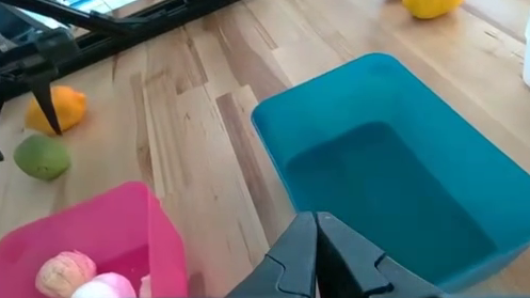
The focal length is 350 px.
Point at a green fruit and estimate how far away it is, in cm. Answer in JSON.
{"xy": [39, 156], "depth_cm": 37.3}
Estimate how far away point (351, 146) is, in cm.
31.8
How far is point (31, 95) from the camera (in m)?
0.535
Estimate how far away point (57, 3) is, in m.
0.487
